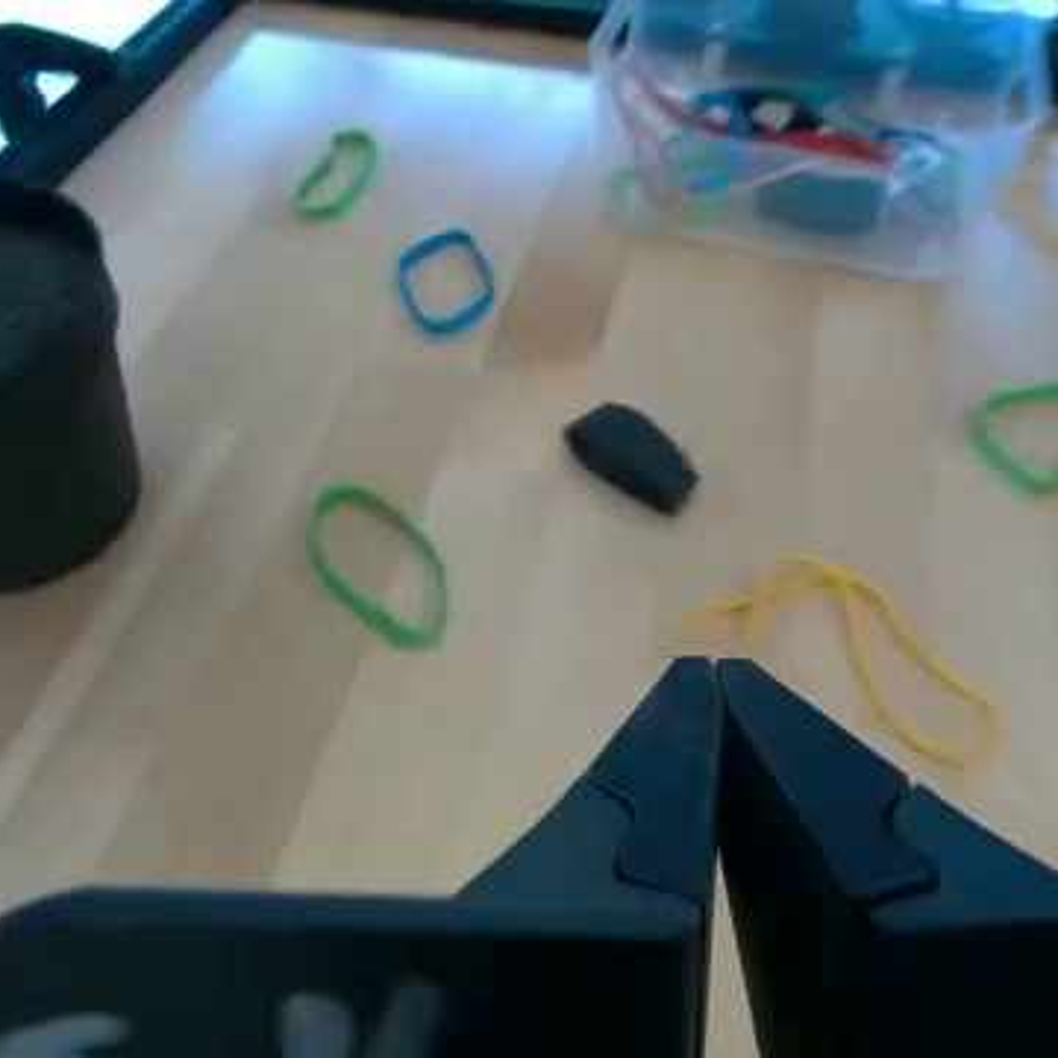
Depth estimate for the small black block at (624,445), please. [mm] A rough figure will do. 357 millimeters
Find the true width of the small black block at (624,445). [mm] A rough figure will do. 27 millimeters
